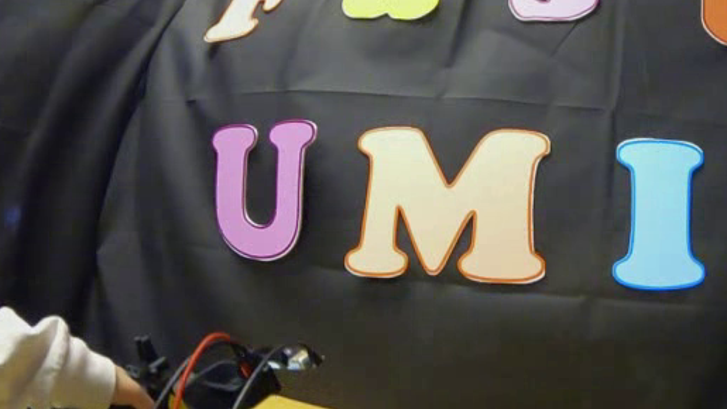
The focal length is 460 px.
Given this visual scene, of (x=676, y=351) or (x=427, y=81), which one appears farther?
(x=427, y=81)

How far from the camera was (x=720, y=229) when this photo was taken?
61.0 cm

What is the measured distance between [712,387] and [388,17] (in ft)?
3.80

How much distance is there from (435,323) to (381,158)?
0.38m

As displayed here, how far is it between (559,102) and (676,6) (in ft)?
1.33

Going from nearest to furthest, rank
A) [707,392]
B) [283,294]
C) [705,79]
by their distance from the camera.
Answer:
[707,392] < [705,79] < [283,294]

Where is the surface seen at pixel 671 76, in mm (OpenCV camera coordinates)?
(579, -319, 718)

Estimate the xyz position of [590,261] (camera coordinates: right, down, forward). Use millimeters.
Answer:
(396, 113, 709)

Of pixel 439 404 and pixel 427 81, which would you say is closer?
pixel 439 404

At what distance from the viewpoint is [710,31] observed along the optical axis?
2.287ft

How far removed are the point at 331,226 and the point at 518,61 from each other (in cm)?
54.0

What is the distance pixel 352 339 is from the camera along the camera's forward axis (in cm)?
88.1

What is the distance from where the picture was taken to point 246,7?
119.5cm

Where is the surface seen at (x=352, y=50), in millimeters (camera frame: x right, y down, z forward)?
(-57, -400, 1013)

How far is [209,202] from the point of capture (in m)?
1.07

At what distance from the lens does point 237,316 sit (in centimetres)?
100.8

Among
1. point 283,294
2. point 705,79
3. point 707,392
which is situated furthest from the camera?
point 283,294

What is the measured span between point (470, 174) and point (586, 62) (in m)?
0.36

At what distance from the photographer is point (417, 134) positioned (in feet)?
2.93

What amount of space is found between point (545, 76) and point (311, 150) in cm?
51.7

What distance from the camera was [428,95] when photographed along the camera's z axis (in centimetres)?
91.5

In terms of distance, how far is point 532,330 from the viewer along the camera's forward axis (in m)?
0.73

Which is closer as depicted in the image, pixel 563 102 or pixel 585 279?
pixel 585 279
